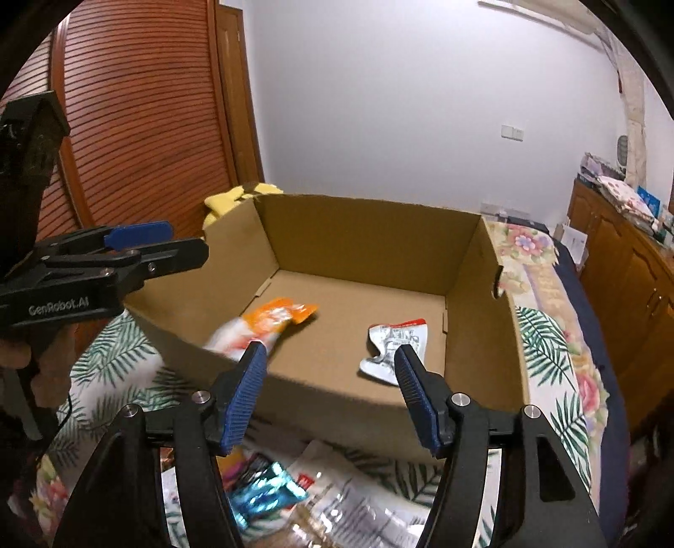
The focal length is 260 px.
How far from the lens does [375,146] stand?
1.686m

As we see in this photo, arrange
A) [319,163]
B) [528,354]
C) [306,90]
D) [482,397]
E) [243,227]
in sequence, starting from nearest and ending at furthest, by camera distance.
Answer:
[482,397], [528,354], [243,227], [306,90], [319,163]

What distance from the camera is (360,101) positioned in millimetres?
1503

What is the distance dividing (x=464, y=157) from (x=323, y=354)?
1808 millimetres

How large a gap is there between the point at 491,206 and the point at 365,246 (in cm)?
181.6

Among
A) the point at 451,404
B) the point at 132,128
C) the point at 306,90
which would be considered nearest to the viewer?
the point at 451,404

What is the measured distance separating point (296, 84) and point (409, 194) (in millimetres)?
1217

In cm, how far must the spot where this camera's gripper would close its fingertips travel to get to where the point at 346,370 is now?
14.4

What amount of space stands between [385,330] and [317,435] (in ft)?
0.453

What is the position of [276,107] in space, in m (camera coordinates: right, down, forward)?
(-0.431, -1.366, 1.707)

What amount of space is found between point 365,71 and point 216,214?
1.427 metres

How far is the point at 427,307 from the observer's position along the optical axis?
31.9 cm

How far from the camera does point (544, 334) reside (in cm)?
25.3

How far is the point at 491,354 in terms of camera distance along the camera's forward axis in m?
0.151

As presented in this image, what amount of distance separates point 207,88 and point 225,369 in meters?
1.140

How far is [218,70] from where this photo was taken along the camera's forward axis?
76.0cm

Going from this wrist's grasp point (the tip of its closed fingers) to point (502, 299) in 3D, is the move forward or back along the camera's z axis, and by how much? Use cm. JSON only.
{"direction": "forward", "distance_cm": 2.7}

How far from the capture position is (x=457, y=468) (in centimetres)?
4.6

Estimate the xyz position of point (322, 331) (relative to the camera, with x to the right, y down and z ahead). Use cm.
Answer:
(-1.0, 6.2, 30.4)

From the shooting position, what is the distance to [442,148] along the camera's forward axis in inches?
59.91

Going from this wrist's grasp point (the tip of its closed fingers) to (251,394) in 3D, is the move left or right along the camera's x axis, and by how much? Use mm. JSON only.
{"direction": "left", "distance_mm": 32}

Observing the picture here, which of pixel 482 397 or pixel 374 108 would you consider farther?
pixel 374 108

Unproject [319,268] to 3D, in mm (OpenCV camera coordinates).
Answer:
(-15, -16, 378)

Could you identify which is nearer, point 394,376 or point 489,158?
point 394,376

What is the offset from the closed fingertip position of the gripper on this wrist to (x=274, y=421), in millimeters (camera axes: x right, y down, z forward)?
(-51, 89, 71)

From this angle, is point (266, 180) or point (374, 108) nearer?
point (374, 108)

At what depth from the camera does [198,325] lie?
0.264 m
